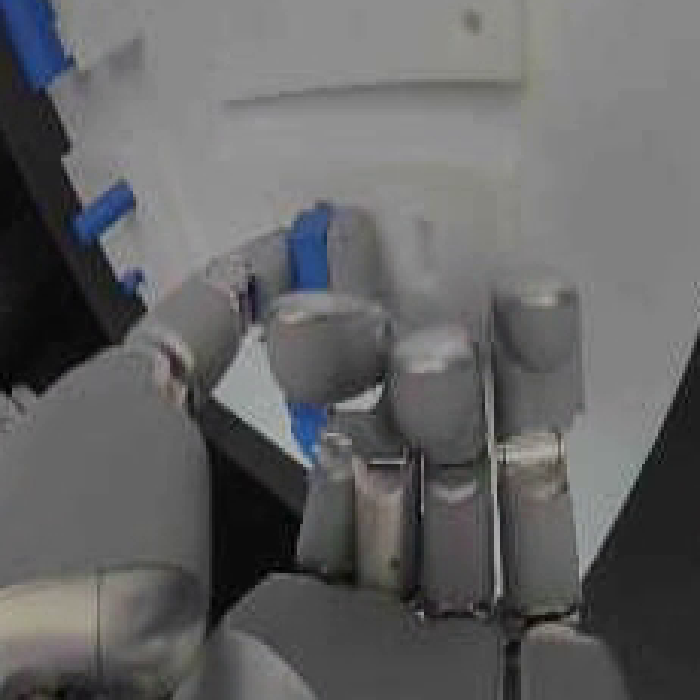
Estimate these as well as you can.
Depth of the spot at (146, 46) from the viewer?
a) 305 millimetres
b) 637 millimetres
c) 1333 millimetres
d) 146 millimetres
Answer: d
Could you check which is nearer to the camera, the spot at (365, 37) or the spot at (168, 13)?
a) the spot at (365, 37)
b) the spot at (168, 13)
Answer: a
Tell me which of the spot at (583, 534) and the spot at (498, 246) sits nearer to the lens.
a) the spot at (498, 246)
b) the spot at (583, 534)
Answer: a
